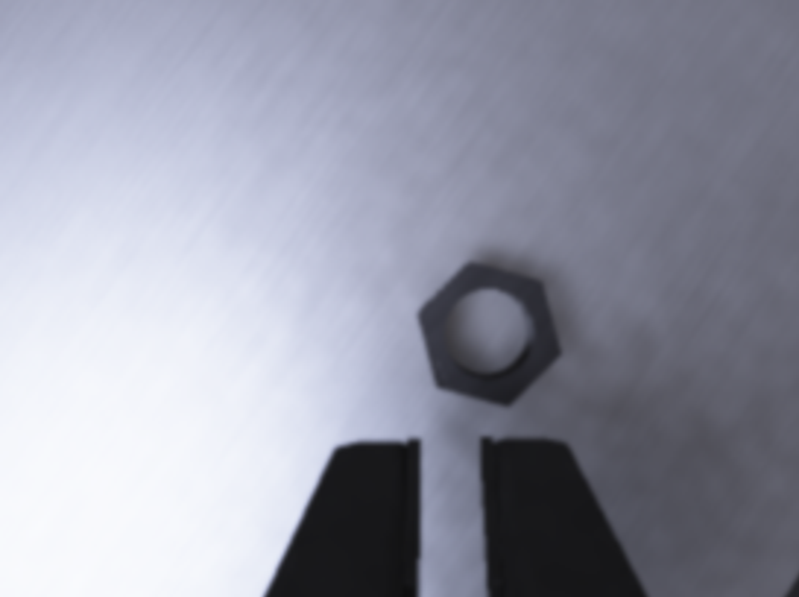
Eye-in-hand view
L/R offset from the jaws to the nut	Right by 1.1 cm
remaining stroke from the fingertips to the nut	3.3 cm
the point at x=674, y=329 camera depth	14.6 cm
